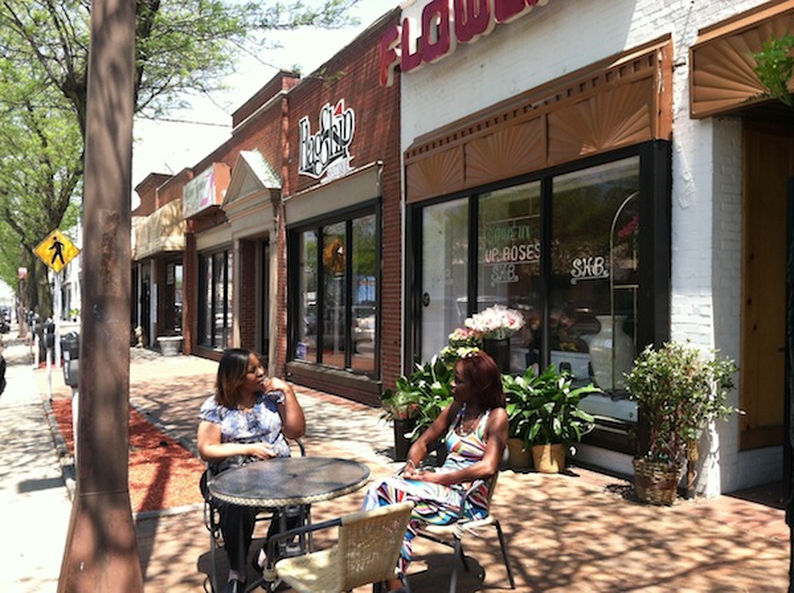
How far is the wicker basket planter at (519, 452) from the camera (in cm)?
651.6
